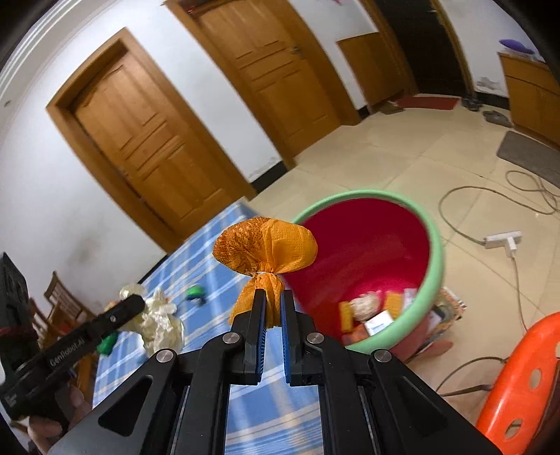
point (369, 279) z-depth = 1.4 ft
point (341, 207) z-depth = 1.1 ft
point (204, 150) z-depth = 5.7 ft
